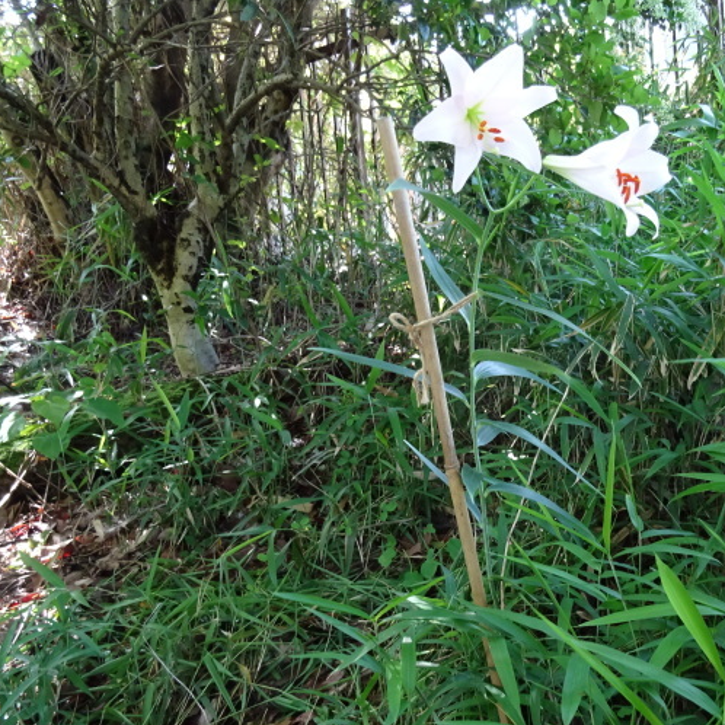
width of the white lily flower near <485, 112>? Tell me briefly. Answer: Maybe 6.2 inches.
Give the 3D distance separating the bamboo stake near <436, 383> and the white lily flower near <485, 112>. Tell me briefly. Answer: ~12.1 inches
